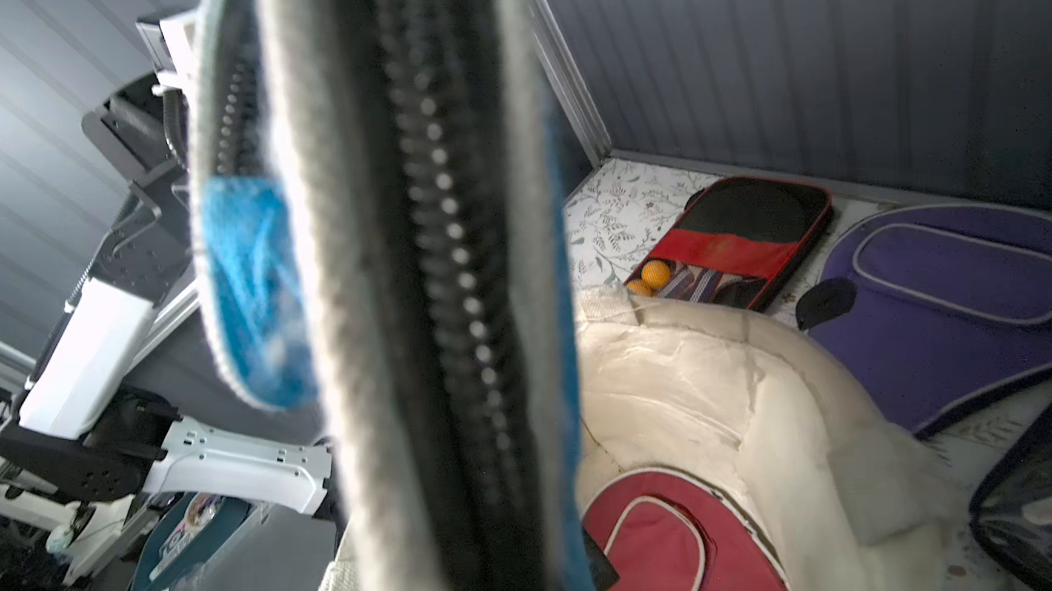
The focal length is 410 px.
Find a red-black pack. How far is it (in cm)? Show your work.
Pixel: (749, 227)
Edge pixels: (686, 207), (783, 284)
Span in the image = sqrt((783 - 686)^2 + (284 - 207)^2) = 124 px
Physical span: about 17.7 cm
Depth = focal length * physical span / span in the image = 410 * 17.7 / 124 = 58.5 cm
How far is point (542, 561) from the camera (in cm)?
6.2
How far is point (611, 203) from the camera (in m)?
0.818
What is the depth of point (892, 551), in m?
0.153
